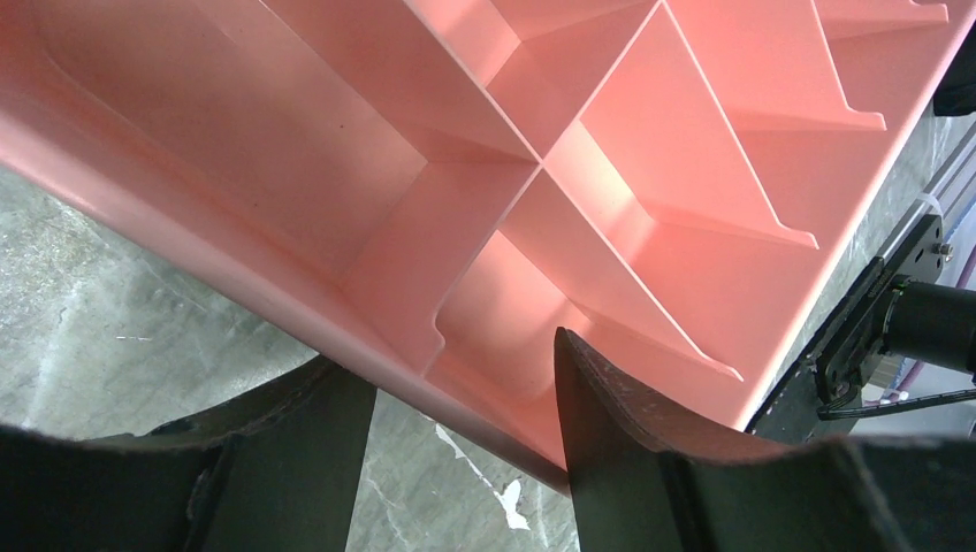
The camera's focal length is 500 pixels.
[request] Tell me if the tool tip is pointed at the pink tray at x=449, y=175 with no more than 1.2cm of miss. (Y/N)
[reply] N
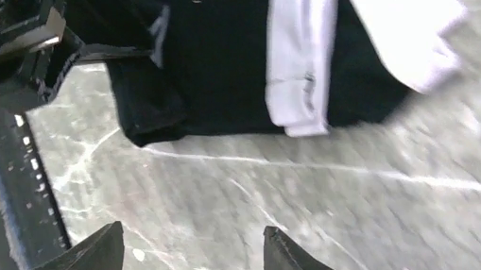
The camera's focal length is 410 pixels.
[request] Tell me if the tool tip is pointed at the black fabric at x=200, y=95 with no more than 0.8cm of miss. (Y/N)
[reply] N
